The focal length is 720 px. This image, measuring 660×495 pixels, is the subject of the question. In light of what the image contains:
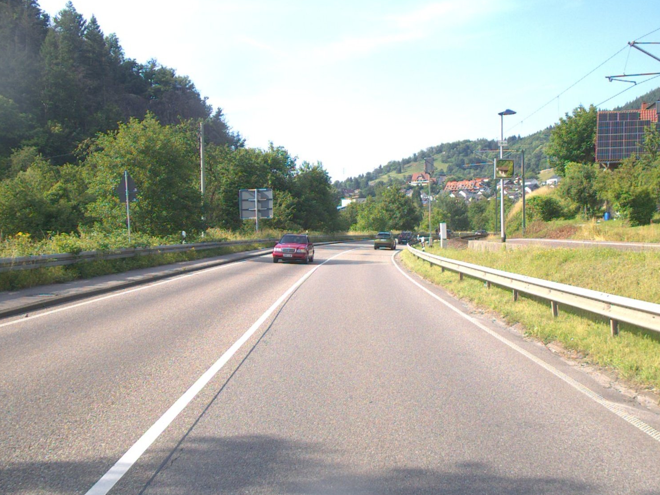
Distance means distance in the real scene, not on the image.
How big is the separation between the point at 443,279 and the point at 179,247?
14975mm

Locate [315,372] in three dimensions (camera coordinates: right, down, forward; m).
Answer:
(-0.16, 1.30, 7.88)

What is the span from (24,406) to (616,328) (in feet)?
23.3

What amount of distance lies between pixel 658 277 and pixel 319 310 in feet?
20.4

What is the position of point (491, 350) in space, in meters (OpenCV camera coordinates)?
(2.12, 1.29, 9.39)

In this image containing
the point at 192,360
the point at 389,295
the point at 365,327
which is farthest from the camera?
the point at 389,295

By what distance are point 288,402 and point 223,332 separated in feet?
14.8

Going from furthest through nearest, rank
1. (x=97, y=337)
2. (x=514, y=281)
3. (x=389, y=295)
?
1. (x=389, y=295)
2. (x=514, y=281)
3. (x=97, y=337)

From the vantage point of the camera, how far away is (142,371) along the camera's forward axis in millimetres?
7953

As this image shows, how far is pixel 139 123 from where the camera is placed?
128 ft

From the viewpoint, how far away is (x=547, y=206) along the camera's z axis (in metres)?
71.7

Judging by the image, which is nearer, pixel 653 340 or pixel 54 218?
pixel 653 340

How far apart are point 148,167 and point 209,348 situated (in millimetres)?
28403

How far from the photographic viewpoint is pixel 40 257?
1837cm

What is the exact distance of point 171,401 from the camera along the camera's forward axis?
6466 millimetres

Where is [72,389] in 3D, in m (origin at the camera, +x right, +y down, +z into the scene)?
(-2.42, 1.28, 6.89)

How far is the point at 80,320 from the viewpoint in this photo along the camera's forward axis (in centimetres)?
1200

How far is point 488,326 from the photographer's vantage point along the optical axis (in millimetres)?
12082

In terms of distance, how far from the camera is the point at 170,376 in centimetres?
761

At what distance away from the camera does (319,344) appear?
32.2 feet

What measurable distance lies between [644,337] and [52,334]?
7.96 meters

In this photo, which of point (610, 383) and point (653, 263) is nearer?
point (610, 383)

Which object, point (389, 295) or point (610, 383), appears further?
point (389, 295)
